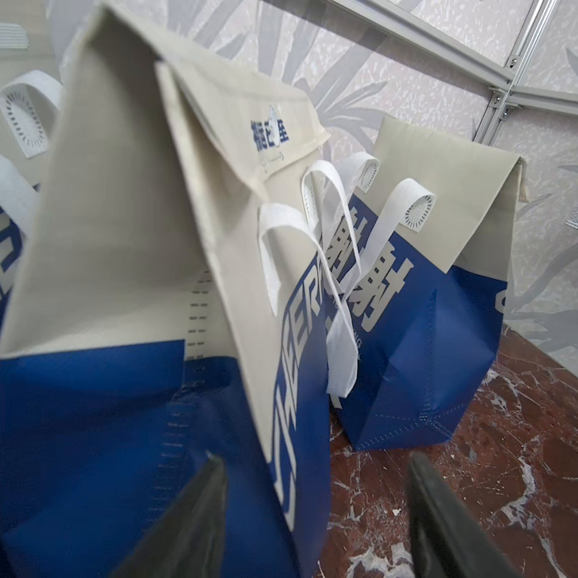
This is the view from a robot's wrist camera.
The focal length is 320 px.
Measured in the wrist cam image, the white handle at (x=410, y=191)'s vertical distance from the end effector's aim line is 39 millimetres up.
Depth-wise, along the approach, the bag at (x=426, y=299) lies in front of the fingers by 144 millimetres.
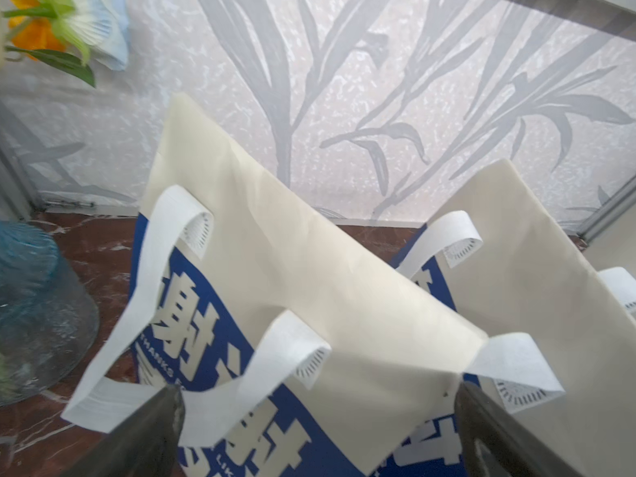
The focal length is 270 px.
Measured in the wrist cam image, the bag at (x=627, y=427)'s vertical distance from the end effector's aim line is 19 millimetres down.
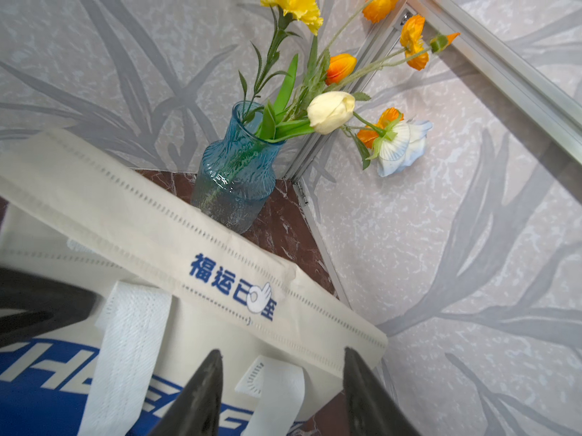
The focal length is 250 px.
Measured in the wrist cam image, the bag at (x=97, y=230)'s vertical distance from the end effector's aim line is 43 millimetres up.
